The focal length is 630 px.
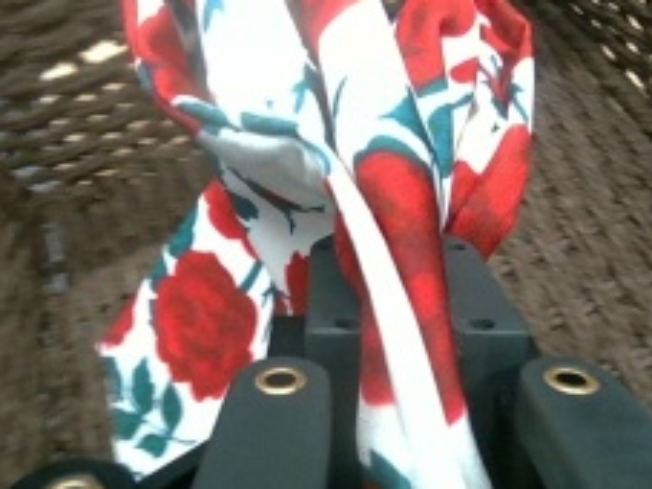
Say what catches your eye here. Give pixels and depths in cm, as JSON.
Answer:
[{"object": "cloth", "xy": [363, 174], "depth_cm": 8.8}]

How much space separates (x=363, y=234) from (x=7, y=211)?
211 mm

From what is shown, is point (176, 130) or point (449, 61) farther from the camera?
point (176, 130)

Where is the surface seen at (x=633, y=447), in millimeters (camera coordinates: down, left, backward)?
(20, -30, -61)

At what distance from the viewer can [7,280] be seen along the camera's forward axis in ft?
0.75

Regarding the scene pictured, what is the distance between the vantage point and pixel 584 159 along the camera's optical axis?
24.1cm

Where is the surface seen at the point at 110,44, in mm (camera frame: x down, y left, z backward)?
(-73, 79, -229)

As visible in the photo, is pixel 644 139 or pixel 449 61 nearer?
pixel 449 61

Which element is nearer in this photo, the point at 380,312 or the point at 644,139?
the point at 380,312

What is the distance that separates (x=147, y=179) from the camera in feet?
0.93

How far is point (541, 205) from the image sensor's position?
0.23 m

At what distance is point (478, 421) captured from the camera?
81mm

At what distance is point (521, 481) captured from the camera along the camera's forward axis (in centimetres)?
7.2

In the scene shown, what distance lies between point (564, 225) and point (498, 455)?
169mm

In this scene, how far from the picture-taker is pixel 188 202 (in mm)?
272

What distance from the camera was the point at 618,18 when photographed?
0.24 meters
